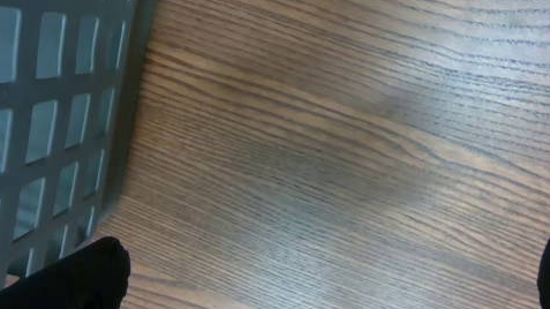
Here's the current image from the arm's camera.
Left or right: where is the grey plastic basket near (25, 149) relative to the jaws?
left

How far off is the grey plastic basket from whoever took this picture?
approx. 14.7 cm

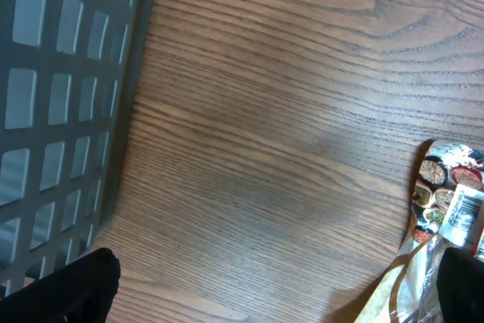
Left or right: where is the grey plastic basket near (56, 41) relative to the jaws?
left

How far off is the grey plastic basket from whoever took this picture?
approx. 13.4 cm

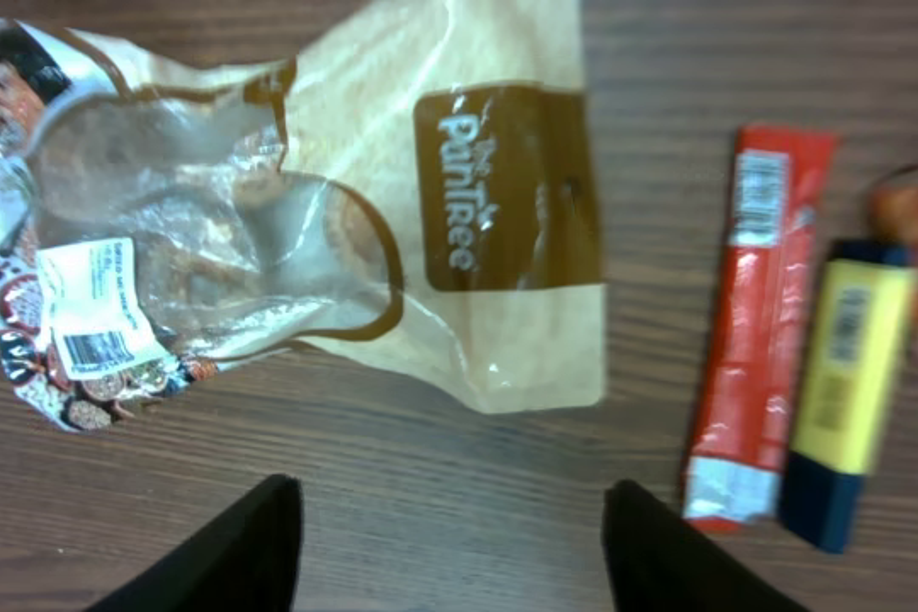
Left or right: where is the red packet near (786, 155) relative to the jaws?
right

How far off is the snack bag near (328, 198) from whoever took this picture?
approx. 19.6 cm

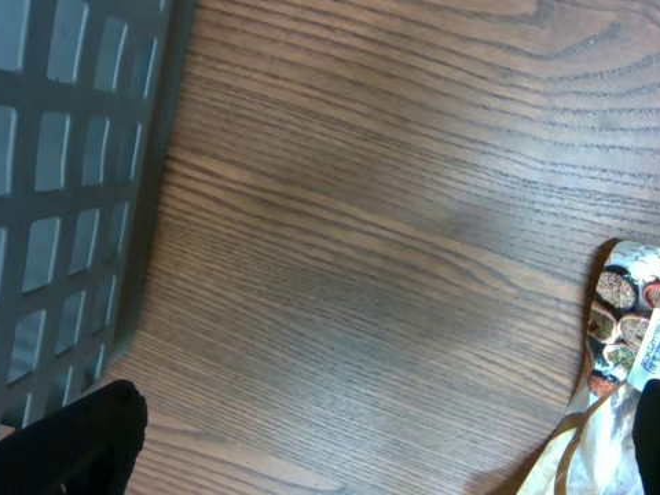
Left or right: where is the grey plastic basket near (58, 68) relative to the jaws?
left

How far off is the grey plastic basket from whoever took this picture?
approx. 14.5 cm

